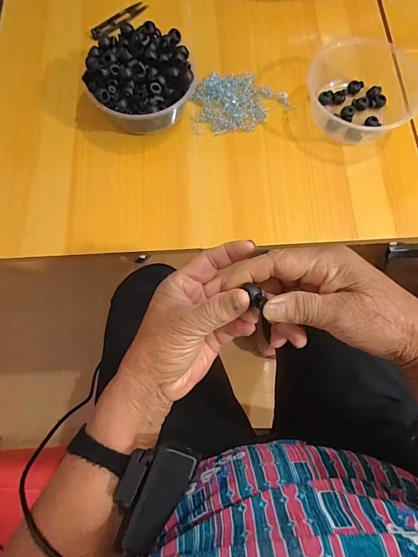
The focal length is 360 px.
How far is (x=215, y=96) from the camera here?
1.645 feet

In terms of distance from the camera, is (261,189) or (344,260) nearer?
(344,260)

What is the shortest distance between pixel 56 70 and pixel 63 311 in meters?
0.597

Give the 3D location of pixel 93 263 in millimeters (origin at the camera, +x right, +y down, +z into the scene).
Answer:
(-309, -41, 960)

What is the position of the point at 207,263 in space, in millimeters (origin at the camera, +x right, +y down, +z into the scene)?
(-1, -13, 310)

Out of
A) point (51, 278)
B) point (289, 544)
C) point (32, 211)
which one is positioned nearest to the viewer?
point (289, 544)

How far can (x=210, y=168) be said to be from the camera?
47.6 cm

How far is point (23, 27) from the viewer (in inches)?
21.96

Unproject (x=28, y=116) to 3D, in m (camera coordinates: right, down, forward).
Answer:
(-0.255, -0.229, 0.506)

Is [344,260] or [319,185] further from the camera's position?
[319,185]

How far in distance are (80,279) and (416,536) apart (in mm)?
891

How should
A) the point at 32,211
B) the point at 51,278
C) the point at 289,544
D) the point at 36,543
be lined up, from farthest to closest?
1. the point at 51,278
2. the point at 32,211
3. the point at 36,543
4. the point at 289,544

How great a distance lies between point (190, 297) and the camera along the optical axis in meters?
0.301

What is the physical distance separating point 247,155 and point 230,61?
0.553 feet

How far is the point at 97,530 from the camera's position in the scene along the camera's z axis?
9.72 inches

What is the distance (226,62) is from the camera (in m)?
0.534

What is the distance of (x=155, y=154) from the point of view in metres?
0.486

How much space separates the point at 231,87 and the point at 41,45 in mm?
302

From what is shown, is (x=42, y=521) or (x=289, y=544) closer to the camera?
(x=289, y=544)

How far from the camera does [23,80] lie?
0.525 metres

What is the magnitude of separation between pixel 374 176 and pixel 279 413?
1.092 feet

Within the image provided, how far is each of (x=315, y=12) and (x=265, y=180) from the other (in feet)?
1.025

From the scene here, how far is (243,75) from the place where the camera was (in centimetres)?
51.1
